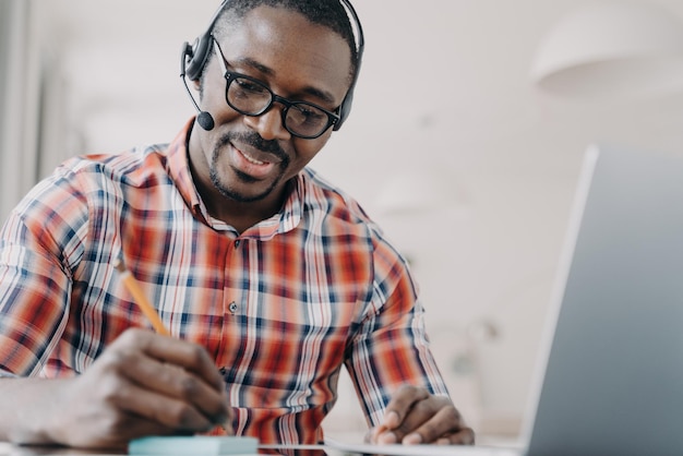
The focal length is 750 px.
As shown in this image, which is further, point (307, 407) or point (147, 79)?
point (147, 79)

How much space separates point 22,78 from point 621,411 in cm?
269

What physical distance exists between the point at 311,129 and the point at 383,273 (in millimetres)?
262

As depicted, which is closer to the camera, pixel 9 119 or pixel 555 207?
pixel 9 119

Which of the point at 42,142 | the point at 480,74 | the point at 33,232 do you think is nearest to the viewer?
the point at 33,232

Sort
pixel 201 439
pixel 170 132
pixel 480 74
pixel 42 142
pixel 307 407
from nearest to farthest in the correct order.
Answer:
pixel 201 439 < pixel 307 407 < pixel 42 142 < pixel 480 74 < pixel 170 132

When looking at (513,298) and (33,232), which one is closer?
(33,232)

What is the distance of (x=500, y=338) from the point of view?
23.1ft

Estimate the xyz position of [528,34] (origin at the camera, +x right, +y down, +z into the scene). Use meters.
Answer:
(1.02, -1.06, 4.12)

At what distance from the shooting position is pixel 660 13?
6.65 feet

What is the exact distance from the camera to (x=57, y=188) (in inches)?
40.3

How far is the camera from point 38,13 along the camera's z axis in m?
3.28

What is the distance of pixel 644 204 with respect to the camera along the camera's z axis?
0.58m

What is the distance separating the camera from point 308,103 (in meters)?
1.14

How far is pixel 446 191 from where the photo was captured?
13.2ft

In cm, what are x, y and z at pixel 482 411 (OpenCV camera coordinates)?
(118, 154, 631)

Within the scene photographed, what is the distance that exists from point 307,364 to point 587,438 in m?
0.59

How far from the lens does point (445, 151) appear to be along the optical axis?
639 cm

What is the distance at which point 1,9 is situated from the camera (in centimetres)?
284

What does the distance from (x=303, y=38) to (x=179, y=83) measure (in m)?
3.87

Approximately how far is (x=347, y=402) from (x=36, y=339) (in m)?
5.85

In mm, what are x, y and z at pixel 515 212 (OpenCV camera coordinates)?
(1673, -152, 7246)

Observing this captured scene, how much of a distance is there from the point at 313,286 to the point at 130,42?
11.3 ft
